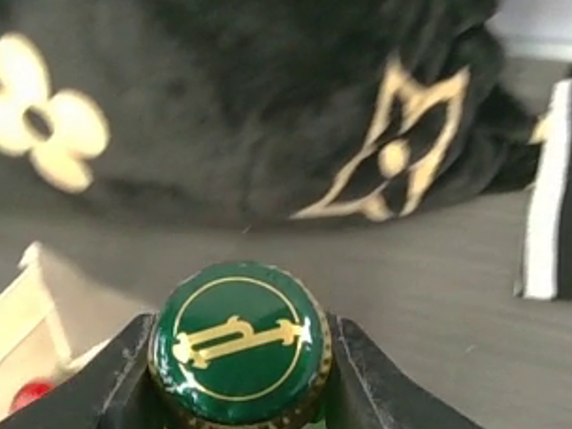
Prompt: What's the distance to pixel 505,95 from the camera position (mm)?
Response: 585 mm

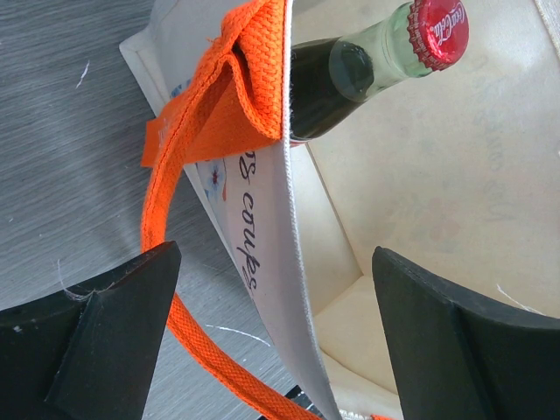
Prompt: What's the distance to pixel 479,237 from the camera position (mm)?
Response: 274 mm

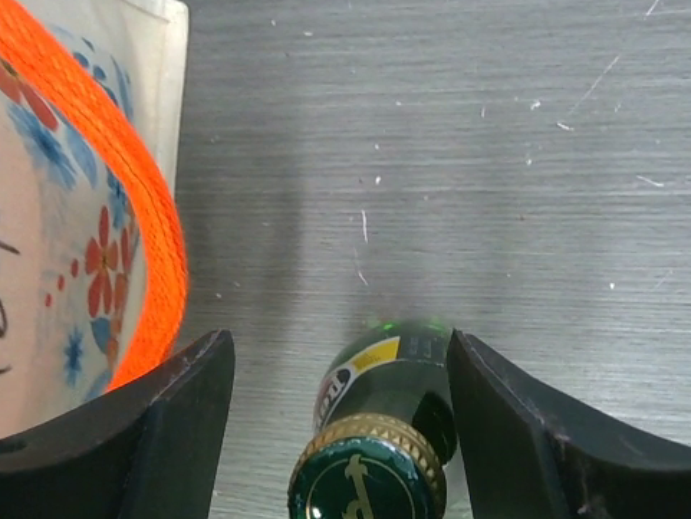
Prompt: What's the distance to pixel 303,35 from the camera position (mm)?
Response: 309 mm

